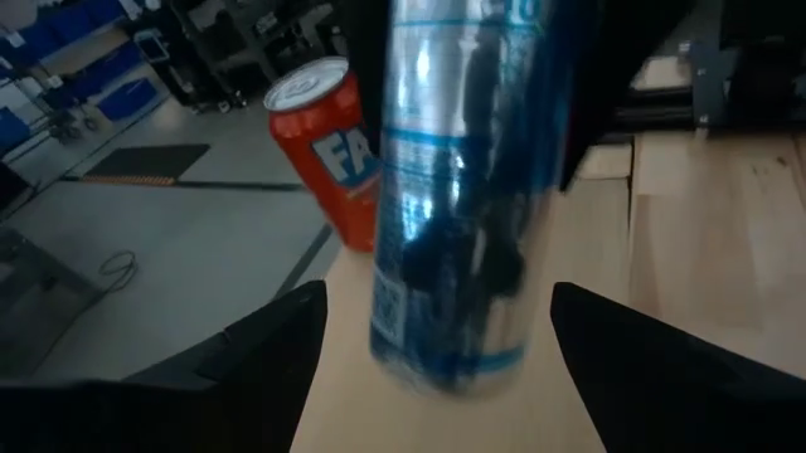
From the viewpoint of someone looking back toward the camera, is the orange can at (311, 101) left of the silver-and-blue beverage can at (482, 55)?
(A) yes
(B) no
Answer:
B
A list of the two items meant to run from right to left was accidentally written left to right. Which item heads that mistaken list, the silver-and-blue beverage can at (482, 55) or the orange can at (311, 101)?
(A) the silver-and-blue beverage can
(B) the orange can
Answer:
B
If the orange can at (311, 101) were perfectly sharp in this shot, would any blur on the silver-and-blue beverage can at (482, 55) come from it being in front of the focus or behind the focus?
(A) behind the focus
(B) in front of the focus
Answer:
B
